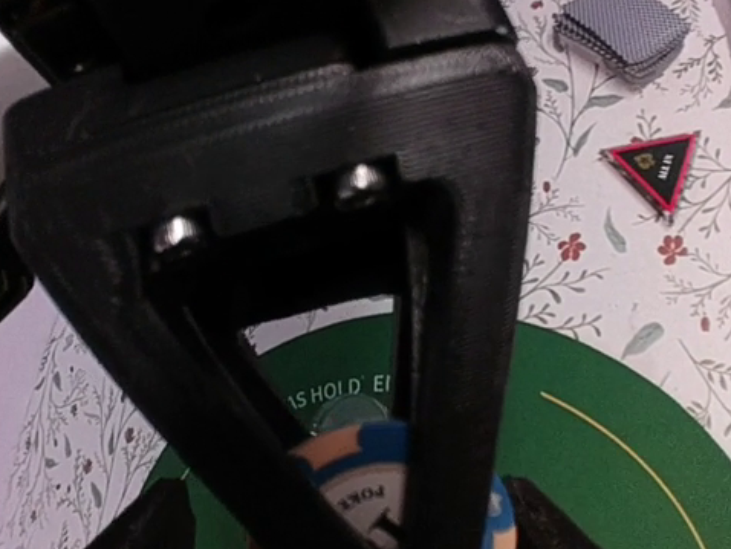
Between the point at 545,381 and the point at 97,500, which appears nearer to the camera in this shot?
the point at 545,381

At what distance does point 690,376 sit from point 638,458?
0.05 metres

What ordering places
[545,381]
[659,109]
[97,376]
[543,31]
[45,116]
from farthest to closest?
1. [97,376]
2. [543,31]
3. [659,109]
4. [545,381]
5. [45,116]

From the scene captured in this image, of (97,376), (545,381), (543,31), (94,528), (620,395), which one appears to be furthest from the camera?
(97,376)

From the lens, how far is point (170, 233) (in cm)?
5.4

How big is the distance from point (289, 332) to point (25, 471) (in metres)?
0.41

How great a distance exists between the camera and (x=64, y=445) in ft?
1.56

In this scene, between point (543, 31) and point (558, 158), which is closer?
point (558, 158)

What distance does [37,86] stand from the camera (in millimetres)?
72

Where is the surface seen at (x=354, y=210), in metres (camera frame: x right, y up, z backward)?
(-0.001, 0.007, -0.060)

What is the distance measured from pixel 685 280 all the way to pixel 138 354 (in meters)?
0.29

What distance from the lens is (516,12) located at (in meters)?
0.40

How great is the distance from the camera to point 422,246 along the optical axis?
6.7 centimetres

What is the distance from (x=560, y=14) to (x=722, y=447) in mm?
313

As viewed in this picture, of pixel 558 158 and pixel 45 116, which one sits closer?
pixel 45 116

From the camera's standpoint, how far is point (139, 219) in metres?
0.05

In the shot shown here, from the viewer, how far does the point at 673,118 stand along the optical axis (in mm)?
297

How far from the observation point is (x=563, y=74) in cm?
35.4

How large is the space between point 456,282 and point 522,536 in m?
0.05

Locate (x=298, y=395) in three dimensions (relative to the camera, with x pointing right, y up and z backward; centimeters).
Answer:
(-4.6, -8.5, -35.9)

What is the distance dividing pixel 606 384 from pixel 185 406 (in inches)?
10.21

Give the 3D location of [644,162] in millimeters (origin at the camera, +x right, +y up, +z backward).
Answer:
(175, 67, -290)

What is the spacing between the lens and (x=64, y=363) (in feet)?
1.74
